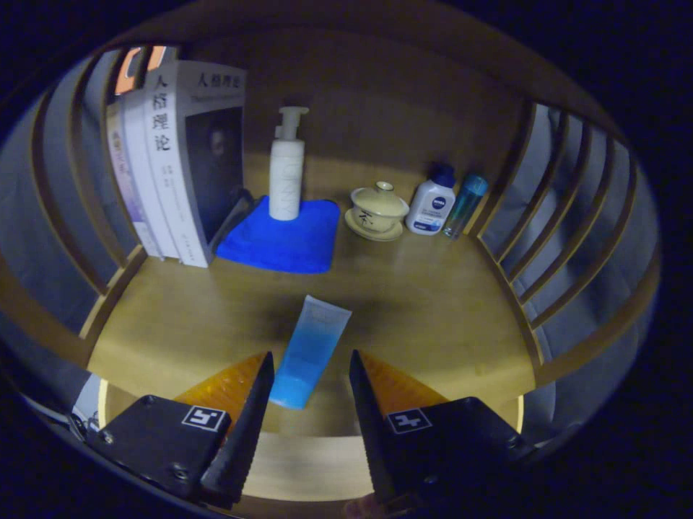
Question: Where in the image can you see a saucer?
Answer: 375,236

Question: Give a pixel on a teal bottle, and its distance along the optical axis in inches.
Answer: 465,206, 13.4 inches

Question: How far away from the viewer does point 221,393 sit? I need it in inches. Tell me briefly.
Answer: Maybe 3.1 inches.

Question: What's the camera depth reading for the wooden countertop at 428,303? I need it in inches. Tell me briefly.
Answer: Its depth is about 9.9 inches.

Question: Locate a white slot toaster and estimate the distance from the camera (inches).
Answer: I don't see a white slot toaster.

